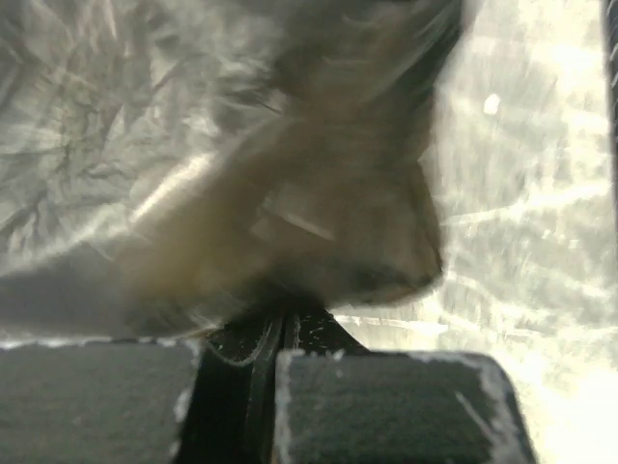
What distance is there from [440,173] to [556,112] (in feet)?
0.292

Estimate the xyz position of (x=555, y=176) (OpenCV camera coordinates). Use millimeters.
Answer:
(174, -41, 262)

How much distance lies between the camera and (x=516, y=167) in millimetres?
274

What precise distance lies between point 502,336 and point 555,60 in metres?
0.206

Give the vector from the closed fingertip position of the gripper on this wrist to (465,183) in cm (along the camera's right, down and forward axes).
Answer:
(12.7, -5.7, 13.8)

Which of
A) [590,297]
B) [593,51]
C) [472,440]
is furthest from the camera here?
[593,51]

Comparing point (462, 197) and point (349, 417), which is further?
point (462, 197)

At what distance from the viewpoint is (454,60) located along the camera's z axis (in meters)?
0.312

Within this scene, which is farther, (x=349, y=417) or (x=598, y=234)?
(x=598, y=234)

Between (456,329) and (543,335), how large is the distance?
5.4 cm

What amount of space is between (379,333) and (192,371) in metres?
0.274

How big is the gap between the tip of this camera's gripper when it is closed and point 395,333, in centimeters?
16.6

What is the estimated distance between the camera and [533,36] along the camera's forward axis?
11.33 inches

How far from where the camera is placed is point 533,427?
9.34 inches

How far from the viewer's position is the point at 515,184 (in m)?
0.272

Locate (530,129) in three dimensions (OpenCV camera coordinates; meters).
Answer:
(0.164, -0.077, 0.275)

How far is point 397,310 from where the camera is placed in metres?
0.290

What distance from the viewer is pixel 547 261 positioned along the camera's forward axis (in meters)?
0.253

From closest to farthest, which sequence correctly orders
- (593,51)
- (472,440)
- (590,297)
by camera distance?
(472,440) → (590,297) → (593,51)

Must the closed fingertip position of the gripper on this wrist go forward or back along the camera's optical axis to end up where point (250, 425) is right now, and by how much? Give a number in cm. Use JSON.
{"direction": "back", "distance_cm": 9.0}

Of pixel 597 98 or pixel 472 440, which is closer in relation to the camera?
pixel 472 440

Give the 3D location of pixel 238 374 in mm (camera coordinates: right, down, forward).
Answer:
(-8, 16, 43)

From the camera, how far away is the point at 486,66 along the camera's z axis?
0.983 ft

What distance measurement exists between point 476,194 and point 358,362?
0.281 m

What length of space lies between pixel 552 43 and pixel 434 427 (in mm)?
344

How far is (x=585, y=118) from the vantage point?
0.261 metres

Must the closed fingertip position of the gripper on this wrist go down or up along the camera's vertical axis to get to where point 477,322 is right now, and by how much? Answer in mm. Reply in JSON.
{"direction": "down", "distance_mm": 44}
